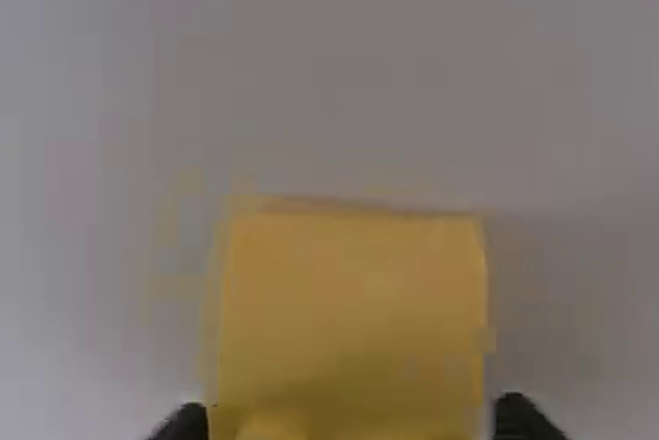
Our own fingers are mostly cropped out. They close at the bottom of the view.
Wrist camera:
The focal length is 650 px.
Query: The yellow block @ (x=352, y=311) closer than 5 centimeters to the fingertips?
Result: Yep.
